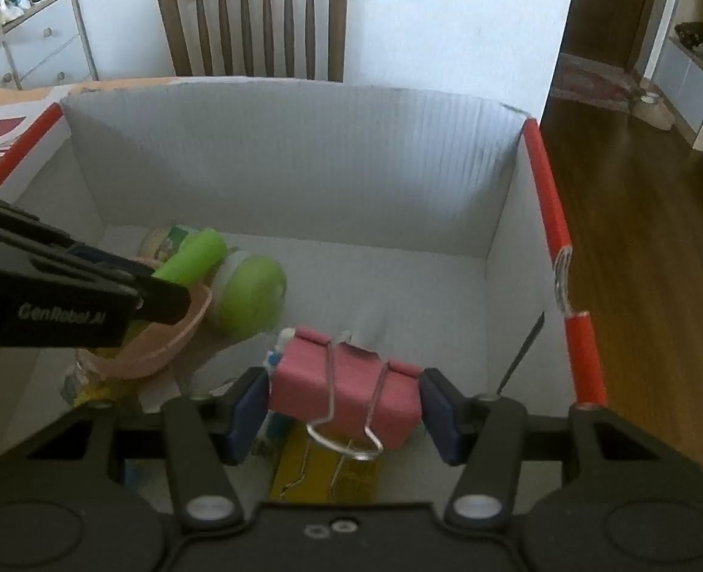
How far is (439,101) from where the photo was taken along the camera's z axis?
0.209 metres

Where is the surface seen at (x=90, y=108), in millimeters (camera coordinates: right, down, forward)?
(-157, -106, 225)

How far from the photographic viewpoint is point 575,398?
12.0 centimetres

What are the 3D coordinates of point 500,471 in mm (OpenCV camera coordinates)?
(24, 31, 67)

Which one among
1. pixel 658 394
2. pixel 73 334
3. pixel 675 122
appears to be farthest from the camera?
pixel 675 122

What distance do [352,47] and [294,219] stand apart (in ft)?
3.029

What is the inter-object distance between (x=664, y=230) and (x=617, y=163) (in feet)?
1.335

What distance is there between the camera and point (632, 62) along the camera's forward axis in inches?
85.71

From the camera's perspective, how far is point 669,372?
3.503 feet

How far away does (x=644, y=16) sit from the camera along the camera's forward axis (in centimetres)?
194.3

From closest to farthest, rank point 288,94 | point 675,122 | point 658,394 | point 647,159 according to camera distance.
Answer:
point 288,94 < point 658,394 < point 647,159 < point 675,122

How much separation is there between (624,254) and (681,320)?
1.012 feet

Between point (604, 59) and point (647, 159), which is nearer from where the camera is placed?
point (647, 159)

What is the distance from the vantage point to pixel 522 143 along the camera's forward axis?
0.208 meters

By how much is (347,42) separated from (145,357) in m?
1.050

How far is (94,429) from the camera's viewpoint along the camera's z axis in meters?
0.074

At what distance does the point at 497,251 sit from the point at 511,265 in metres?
0.037

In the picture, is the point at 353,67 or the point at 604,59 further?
the point at 604,59

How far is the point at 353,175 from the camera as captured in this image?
0.822ft

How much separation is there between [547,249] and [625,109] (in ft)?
8.186

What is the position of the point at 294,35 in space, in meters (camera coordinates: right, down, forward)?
(-0.141, -0.616, 0.990)

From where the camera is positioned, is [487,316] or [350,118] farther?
[487,316]

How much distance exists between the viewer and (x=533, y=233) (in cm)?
18.2
